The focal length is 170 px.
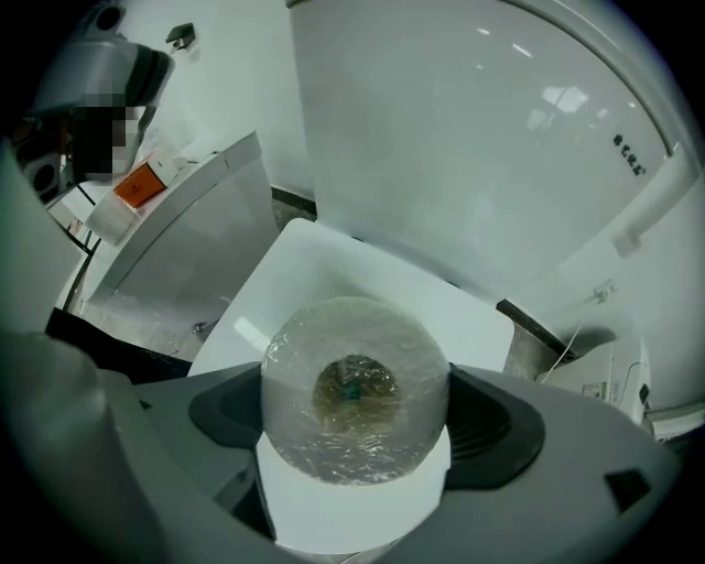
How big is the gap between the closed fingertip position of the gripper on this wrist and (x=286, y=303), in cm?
11.7

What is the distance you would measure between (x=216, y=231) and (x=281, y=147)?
494 mm

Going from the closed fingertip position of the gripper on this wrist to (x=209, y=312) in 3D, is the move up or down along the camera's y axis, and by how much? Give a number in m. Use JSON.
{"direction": "down", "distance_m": 0.057}

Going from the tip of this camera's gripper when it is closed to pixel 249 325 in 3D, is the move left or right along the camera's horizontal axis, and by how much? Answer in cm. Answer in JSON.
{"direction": "left", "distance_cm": 12.1}

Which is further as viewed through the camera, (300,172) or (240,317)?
(300,172)

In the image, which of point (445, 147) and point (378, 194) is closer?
point (445, 147)

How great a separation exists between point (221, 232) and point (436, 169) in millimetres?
547

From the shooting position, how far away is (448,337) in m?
0.174

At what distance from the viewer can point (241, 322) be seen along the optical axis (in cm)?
18.3

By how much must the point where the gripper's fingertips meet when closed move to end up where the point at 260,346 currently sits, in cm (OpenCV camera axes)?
(-10.1, 2.1, 6.6)

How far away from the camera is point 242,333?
178 mm

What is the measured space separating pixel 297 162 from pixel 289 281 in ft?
2.250

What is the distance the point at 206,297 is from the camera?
18.22 inches

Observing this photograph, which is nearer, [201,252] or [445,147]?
[445,147]

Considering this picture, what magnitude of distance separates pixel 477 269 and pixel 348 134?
0.228 m

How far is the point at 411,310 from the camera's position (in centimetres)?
18.6

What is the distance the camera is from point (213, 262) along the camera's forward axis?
429 millimetres

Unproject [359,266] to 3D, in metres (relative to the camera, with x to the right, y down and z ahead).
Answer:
(0.008, -0.021, 0.209)

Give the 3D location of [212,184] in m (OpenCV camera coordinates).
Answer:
(-0.350, -0.243, 0.302)

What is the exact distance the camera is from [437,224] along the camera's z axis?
0.179m

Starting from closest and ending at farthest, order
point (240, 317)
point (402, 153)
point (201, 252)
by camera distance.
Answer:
1. point (402, 153)
2. point (240, 317)
3. point (201, 252)

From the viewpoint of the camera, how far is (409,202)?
0.176 m

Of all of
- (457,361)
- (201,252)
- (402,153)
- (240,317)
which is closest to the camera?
(402,153)

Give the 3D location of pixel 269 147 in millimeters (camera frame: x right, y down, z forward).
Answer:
(-392, -631, 599)

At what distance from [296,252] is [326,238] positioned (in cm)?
4.5

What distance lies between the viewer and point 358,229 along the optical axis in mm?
256

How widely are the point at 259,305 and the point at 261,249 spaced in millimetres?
504
